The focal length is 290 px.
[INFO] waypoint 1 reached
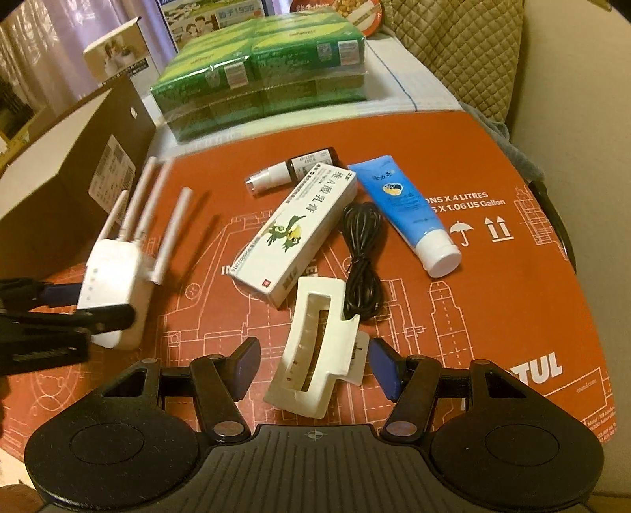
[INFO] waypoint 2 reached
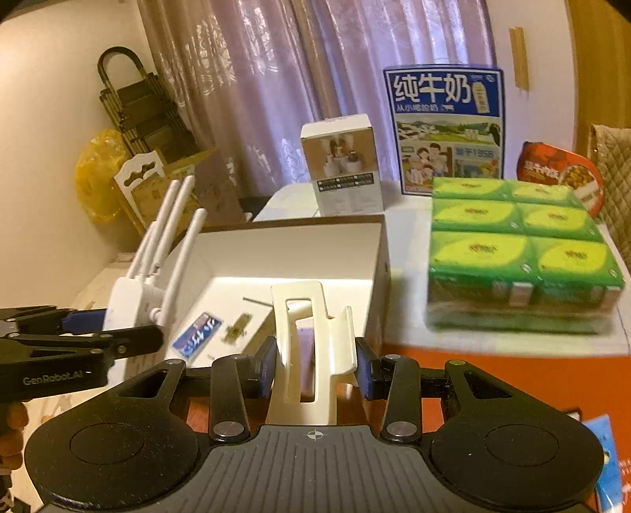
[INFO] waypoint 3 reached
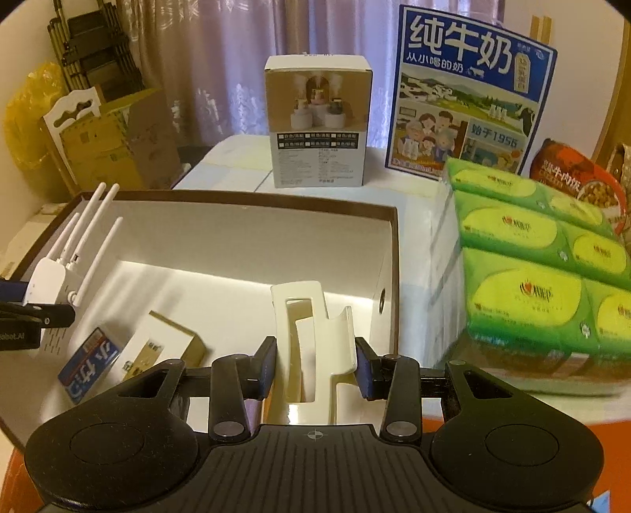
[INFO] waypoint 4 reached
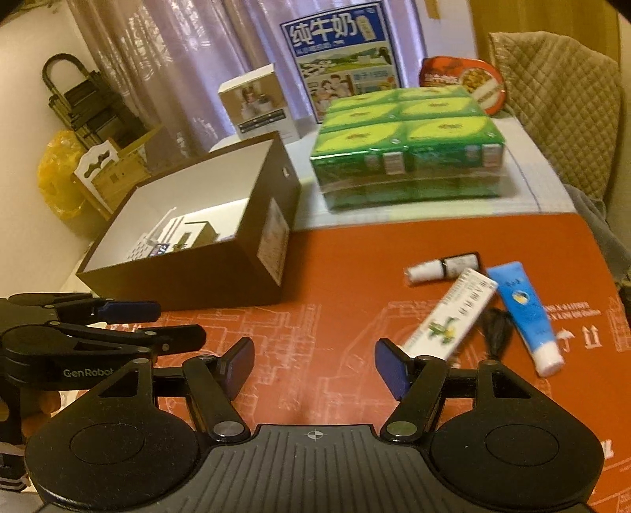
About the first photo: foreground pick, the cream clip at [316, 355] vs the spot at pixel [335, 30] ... the cream clip at [316, 355]
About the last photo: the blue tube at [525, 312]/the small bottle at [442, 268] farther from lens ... the small bottle
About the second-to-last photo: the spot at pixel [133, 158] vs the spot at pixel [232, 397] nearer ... the spot at pixel [232, 397]
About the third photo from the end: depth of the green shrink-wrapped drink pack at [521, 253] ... 0.28 m
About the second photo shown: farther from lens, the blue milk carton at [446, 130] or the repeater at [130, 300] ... the blue milk carton
